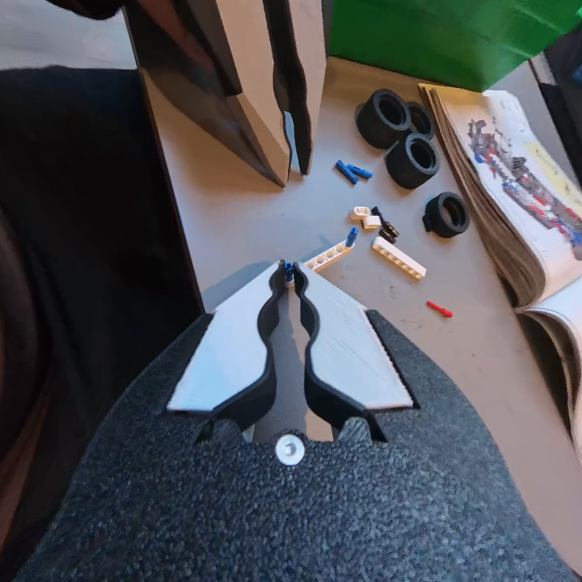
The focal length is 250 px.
What's the as-the-crow-flies distance from the grey table @ (x=477, y=363) to the open instruction booklet @ (x=525, y=192)? Answer: about 8.1 inches
If you measured from the camera, would the grey table @ (x=477, y=363) or the white holed beam @ (x=329, y=256) be closer? Answer: the white holed beam
Camera distance of the green box @ (x=445, y=34)? Answer: about 9.1 inches
Is the open instruction booklet @ (x=525, y=192) more than 20 inches from where the picture was taken? Answer yes or no. Answer: no
How far do you reckon the green box @ (x=445, y=34) is from the spot at pixel (x=441, y=176)? Answer: about 4.9 inches
